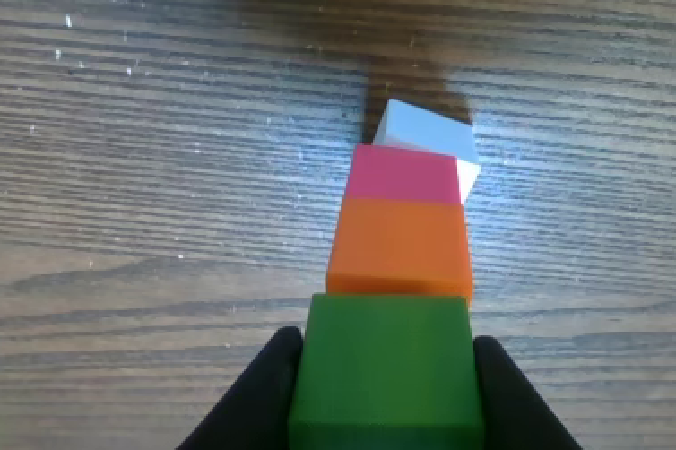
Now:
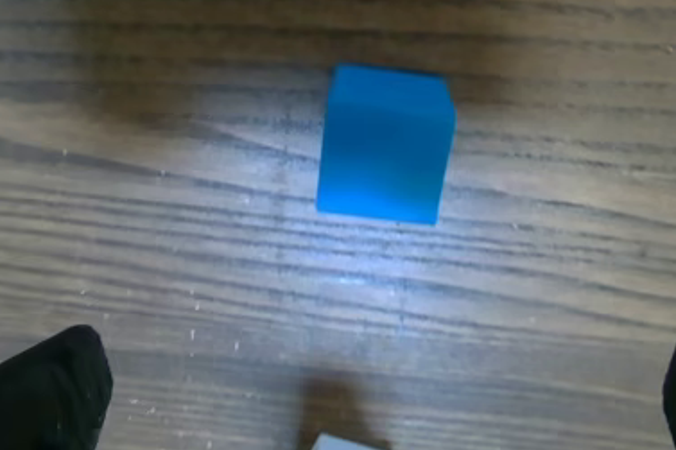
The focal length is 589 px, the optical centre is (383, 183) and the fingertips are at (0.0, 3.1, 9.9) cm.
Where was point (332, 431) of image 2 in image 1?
[402, 93]
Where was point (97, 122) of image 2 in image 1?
out of view
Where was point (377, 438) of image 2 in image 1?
[452, 103]
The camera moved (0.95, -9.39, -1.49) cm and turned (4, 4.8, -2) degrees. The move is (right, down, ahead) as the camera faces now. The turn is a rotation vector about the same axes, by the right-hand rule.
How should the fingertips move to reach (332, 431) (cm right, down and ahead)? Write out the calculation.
In image 1: (402, 93)
Lens distortion: small
Corrected for the turn = (402, 93) rotated by (-4, -4.8, 2) degrees = (355, 135)
Shift in y = 135 - 431 = -296 px
Pixels from centre = 135 - 183 = -48 px
Depth = (focal length * move down - pixels from centre * move ahead) / shift = (589 * (-9.39) - (-48) * (-1.49)) / (-296) = (-5530.71 - 71.52) / (-296) = -5602.23 / (-296) = 18.9 cm
Right of the camera = (x - centre x) * depth / focal length = (332 - 383) * 18.9 / 589 = -1.6 cm
Down from the camera = (y - centre y) * depth / focal length = (431 - 183) * 18.9 / 589 = 8.0 cm
From the fingertips = (right, down, depth) - fingertips = (-1.6, 8.0, 18.9) - (0.0, 3.1, 9.9) = (-1.6, 4.9, 9.0) cm
Would the fingertips close on that exact spot? no
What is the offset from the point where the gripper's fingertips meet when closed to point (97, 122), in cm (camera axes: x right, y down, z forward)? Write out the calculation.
In image 1: out of view, so can't triangulate
Estimated depth ≈ 14.5 cm
Right of the camera = (x - centre x) * depth / focal length = (97 - 383) * 14.5 / 589 = -7.0 cm
Down from the camera = (y - centre y) * depth / focal length = (122 - 183) * 14.5 / 589 = -1.5 cm
From the fingertips = (right, down, depth) - fingertips = (-7.0, -1.5, 14.5) - (0.0, 3.1, 9.9) = (-7.0, -4.6, 4.6) cm
Would the fingertips close on that exact spot? no
